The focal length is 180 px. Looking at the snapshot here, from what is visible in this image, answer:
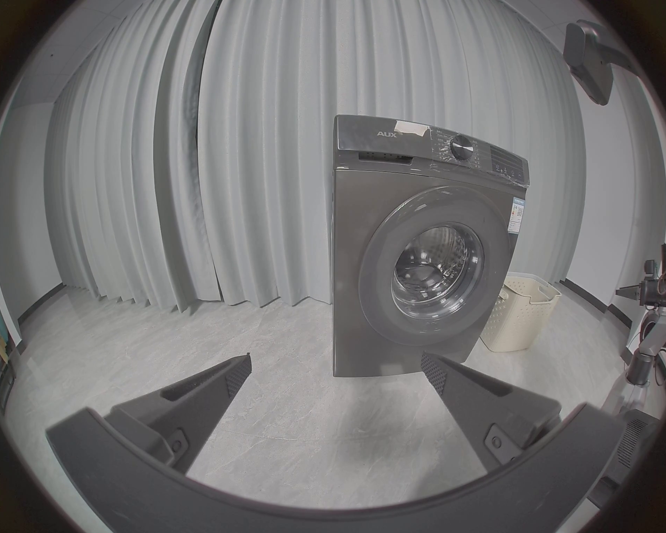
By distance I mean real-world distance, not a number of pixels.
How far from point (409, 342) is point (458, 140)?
601 mm

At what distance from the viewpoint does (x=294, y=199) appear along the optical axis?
871 millimetres

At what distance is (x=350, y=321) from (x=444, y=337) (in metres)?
0.361

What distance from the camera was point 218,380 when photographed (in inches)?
2.55

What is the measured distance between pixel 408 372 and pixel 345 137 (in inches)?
31.98

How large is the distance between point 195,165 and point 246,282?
722 millimetres

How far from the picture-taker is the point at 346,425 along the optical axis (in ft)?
1.556

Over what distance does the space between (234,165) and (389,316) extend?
95.1 cm

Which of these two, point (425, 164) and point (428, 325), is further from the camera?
point (428, 325)

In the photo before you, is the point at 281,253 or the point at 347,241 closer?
the point at 347,241

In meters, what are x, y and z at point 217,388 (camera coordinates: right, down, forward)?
(-0.052, 0.055, 0.063)

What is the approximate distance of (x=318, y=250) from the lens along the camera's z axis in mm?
947

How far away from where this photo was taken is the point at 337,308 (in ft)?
1.624

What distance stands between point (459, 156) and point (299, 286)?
96.1cm

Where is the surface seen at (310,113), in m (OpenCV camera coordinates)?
(-0.106, -0.720, 0.686)

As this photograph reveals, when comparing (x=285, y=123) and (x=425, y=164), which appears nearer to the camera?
(x=425, y=164)

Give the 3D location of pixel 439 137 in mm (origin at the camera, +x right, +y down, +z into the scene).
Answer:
(240, -290, 316)

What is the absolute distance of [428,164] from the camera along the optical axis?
0.339 metres

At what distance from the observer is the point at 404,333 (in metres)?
0.539

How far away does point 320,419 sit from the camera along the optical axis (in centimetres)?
49.1

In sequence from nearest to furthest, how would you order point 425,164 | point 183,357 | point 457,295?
point 425,164 → point 457,295 → point 183,357

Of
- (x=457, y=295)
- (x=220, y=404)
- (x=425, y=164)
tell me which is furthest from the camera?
(x=457, y=295)

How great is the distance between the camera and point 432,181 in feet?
1.168
